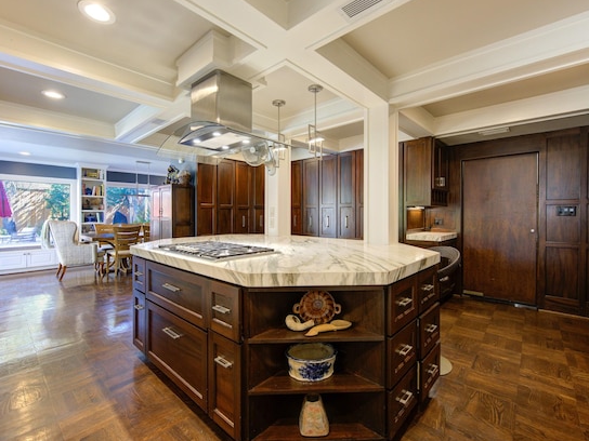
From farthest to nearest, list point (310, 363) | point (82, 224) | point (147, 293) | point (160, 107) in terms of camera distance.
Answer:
point (82, 224) > point (160, 107) > point (147, 293) > point (310, 363)

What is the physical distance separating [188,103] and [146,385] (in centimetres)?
249

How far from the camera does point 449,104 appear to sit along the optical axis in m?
3.40

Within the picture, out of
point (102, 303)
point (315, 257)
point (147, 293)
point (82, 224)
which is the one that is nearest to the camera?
point (315, 257)

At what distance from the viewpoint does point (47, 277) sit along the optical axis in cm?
532

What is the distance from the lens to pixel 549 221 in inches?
148

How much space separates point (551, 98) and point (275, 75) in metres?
2.97

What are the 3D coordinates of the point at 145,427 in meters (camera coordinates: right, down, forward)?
(-0.84, 1.17, 1.58)

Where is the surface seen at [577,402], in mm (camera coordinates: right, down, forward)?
(1827, 1179, 1899)

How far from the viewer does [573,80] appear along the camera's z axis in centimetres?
279

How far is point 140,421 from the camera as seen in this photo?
1.63 meters

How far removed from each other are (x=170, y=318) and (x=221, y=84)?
1.76 m

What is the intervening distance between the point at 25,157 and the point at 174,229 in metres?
4.03

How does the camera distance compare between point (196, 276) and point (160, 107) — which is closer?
point (196, 276)

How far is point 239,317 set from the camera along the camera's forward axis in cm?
133

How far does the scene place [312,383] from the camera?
1.38 metres

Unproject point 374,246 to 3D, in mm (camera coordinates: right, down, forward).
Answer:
(686, 229, 2474)

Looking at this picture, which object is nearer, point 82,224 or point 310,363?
point 310,363

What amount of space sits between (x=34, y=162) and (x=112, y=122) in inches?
141

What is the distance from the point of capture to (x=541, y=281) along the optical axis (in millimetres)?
3793

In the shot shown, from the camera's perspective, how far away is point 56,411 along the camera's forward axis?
1683 millimetres

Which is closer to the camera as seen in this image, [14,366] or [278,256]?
[278,256]

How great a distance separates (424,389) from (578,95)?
3.34 meters
